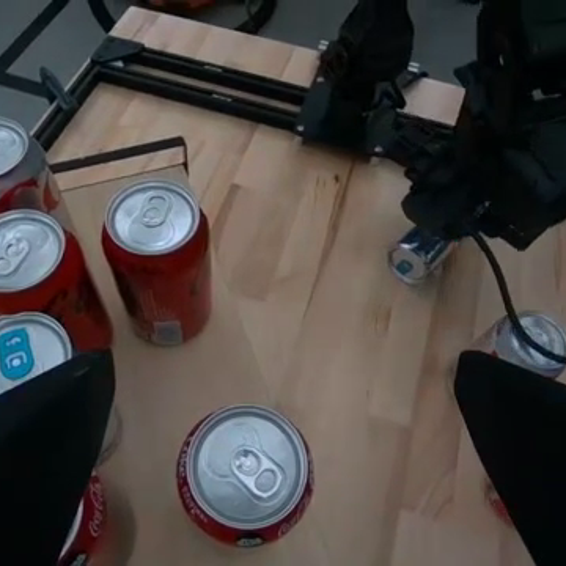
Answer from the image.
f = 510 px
The side-to-side move that centers the gripper on the red soda can at pixel x=246, y=464 is 1 centimeter to the left.
The side-to-side move that centers the gripper on the dark red can at pixel x=85, y=536 is 8 centimeters to the left.
The gripper's remaining advance to be level with the dark red can at pixel x=85, y=536 is 7 centimeters.
In the pointing direction, the distance still to close between the jaws and the red soda can at pixel x=246, y=464 is 9 centimeters.
Aiming the end effector at the red soda can at pixel x=246, y=464 requires, in the camera image, a move down.
The up/down move of the end effector in its own frame that lines it up with the dark red can at pixel x=85, y=536 is 12 centimeters down.
